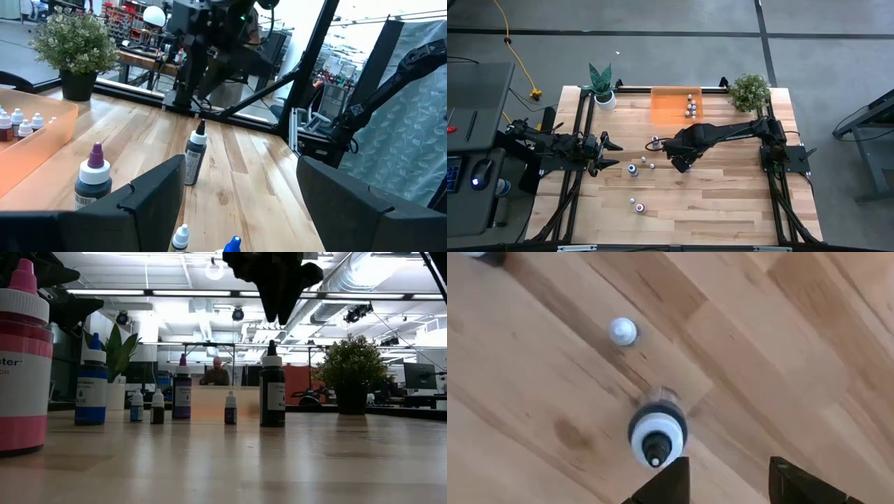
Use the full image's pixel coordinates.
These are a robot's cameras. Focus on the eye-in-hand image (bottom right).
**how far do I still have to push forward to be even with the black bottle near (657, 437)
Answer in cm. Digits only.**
5

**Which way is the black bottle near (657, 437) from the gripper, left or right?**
left

